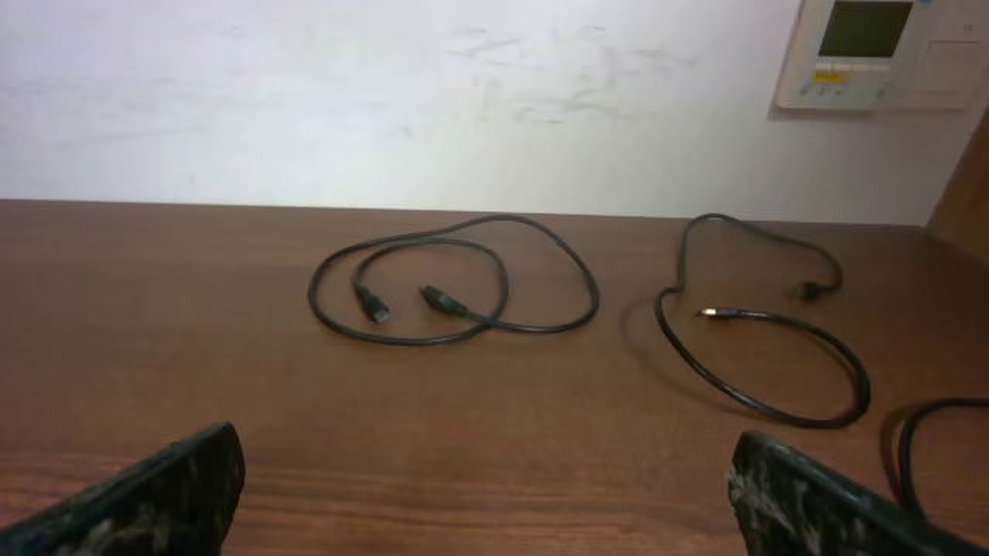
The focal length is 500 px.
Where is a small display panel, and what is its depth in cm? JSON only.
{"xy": [881, 45], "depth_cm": 51.7}
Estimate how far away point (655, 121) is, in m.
0.570
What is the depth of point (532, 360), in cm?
38.3
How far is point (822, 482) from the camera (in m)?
0.071
